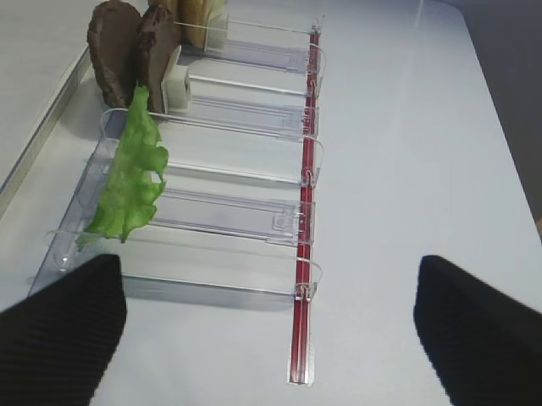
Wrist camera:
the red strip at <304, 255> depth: 32 centimeters
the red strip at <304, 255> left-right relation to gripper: right
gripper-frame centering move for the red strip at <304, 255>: right: 3 centimeters, down: 9 centimeters
